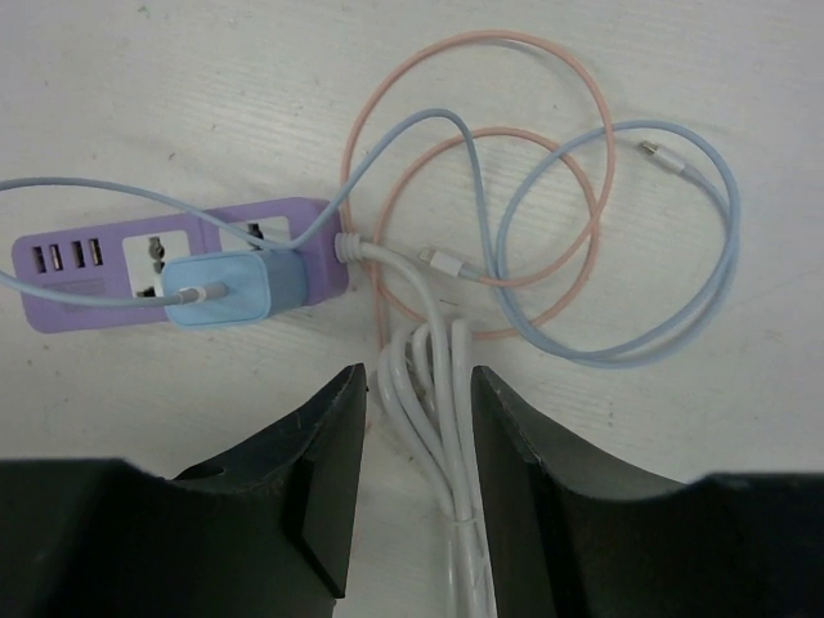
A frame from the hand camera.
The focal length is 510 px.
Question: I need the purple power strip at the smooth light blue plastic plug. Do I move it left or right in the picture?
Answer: right

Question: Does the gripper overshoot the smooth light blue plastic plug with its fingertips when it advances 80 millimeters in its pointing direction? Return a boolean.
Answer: true

